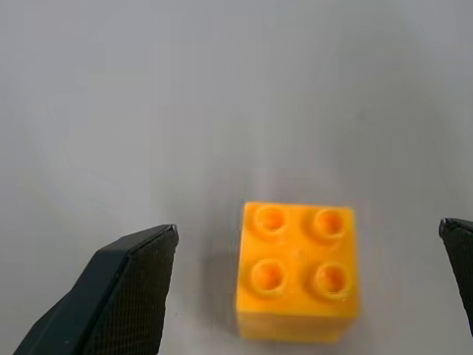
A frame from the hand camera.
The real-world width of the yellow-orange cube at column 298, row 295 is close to 3.4 centimetres.
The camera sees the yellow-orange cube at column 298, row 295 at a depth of 10.9 centimetres.
